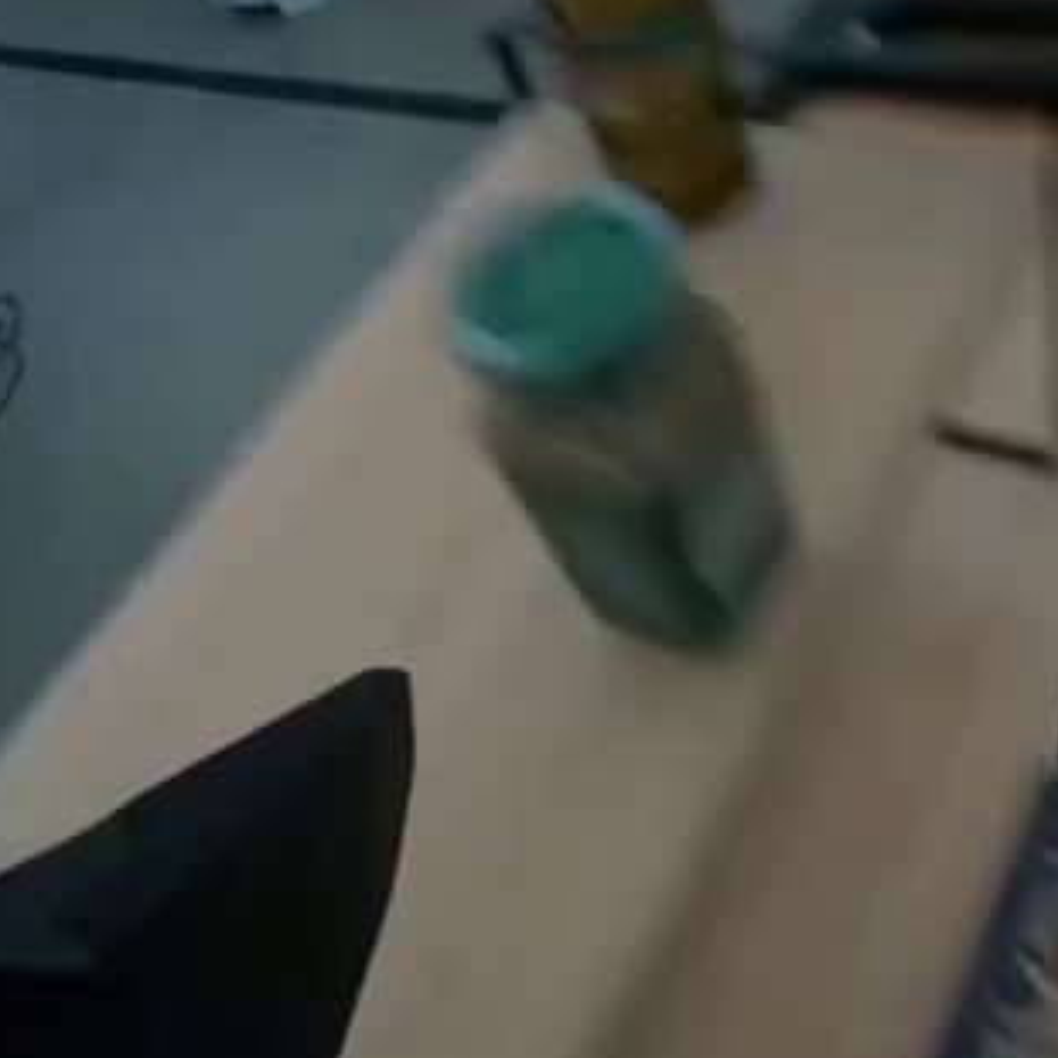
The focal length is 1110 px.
The green jar is roughly 1.9 inches across.
